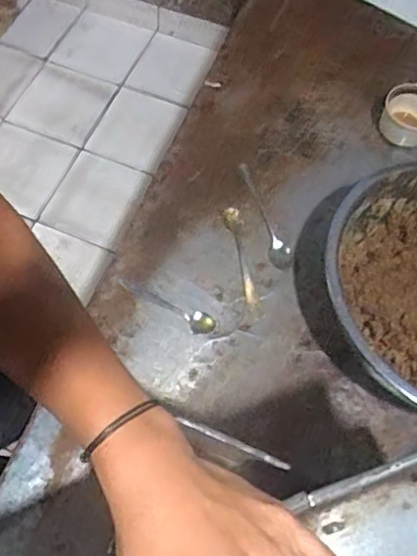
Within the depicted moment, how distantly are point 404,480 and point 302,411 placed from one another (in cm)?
31.3

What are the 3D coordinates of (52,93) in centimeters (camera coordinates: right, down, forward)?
(-58.1, -68.7, 198.6)

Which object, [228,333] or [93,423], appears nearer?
[93,423]

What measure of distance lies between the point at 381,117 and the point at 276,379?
482 millimetres

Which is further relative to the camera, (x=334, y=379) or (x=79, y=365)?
(x=334, y=379)

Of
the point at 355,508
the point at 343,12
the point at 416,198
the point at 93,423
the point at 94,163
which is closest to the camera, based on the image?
the point at 93,423

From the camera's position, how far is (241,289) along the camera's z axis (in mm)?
803

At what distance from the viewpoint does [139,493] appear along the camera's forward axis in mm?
308

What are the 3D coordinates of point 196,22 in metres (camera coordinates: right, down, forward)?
(-0.045, -0.942, 1.986)

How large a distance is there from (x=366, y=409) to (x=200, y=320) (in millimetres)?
241

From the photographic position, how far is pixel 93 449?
32.2 cm

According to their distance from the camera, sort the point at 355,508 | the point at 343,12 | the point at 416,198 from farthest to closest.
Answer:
1. the point at 343,12
2. the point at 416,198
3. the point at 355,508

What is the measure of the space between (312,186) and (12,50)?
1.648m

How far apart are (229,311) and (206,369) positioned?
0.290ft

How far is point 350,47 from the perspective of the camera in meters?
1.144

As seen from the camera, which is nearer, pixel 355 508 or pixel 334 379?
pixel 355 508

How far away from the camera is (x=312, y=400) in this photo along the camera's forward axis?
2.461ft

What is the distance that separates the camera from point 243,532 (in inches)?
12.38

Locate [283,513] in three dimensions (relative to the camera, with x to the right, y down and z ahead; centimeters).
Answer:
(4.2, 13.4, 33.4)

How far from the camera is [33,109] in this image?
1.992 m

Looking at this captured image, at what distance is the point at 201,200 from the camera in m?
0.863

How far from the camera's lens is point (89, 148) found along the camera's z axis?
1.843m

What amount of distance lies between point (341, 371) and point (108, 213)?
1.264 metres
